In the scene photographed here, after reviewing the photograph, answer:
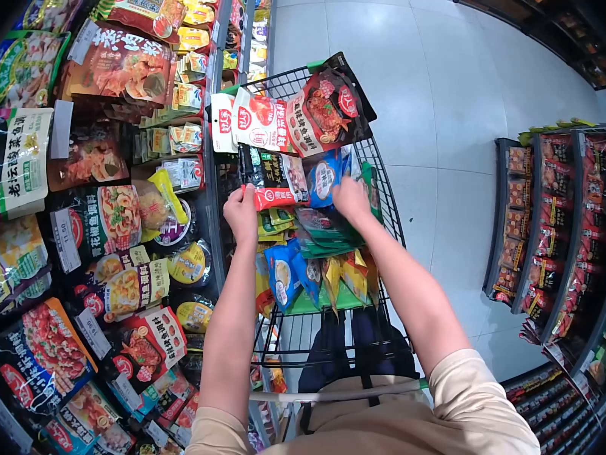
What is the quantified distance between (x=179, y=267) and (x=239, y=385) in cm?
54.4

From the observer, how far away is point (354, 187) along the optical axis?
18.95 inches

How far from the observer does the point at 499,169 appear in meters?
1.032

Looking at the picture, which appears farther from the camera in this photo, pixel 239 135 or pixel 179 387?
pixel 179 387

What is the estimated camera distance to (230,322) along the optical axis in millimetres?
357

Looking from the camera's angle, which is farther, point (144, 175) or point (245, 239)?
point (144, 175)

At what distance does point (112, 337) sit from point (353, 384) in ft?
2.076

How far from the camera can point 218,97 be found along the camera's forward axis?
20.44 inches

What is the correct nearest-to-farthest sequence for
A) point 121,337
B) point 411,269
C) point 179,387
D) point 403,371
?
1. point 411,269
2. point 121,337
3. point 403,371
4. point 179,387

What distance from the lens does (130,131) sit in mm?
607

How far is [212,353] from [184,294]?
0.502m

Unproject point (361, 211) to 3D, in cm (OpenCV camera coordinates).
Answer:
(11.2, -3.1, 43.6)

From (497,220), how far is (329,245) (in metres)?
1.289

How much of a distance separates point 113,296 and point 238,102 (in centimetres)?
57.6

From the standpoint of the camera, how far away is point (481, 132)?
3.640ft

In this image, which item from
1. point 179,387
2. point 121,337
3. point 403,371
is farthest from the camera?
point 179,387

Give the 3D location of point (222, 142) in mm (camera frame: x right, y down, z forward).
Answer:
(-201, -213, 527)

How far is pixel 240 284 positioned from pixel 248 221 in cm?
12.7

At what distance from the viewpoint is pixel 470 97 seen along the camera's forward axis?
3.464 feet

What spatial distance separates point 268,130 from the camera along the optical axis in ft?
1.971

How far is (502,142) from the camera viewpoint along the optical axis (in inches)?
38.04

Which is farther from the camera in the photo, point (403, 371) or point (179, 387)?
point (179, 387)

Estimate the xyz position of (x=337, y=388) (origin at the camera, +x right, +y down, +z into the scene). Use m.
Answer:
(0.093, 0.436, 0.519)
